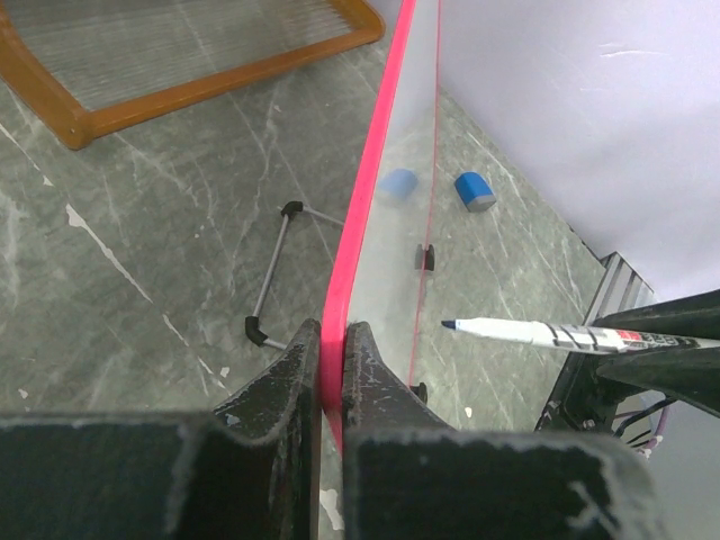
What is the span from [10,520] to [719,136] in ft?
2.742

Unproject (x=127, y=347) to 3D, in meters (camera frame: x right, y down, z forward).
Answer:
(-0.166, 0.055, 0.345)

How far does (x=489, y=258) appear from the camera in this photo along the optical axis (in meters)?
0.623

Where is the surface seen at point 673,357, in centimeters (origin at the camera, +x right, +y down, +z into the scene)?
(11.0, 3.1, 16.9)

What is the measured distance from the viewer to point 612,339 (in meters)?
0.181

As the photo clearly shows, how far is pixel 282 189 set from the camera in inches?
19.52

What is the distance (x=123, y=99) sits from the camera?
17.50 inches

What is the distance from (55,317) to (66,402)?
59 mm

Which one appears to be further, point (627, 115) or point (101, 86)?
point (627, 115)

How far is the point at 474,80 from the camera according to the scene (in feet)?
2.659

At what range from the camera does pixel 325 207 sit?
515mm

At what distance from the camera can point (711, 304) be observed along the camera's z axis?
17.2 centimetres

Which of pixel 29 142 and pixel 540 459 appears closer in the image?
pixel 540 459

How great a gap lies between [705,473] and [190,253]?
709 mm

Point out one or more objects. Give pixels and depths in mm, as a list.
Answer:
- marker [547, 332]: 183 mm

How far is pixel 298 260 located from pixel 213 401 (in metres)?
0.158

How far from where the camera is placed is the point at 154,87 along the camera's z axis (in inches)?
18.52

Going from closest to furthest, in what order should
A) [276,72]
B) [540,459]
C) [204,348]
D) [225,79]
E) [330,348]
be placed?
[540,459] < [330,348] < [204,348] < [225,79] < [276,72]
